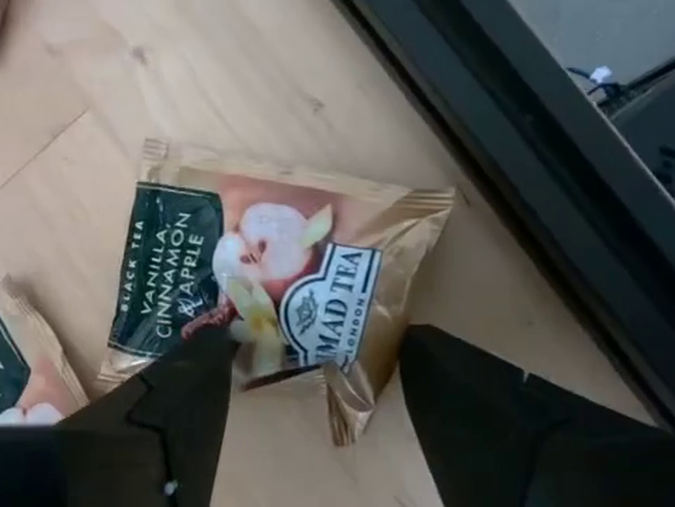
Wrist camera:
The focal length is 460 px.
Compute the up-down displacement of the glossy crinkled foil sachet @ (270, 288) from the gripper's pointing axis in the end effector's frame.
Up: 1.7 centimetres
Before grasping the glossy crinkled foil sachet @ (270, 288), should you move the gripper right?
No
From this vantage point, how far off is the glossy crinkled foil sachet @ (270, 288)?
About 9.2 centimetres
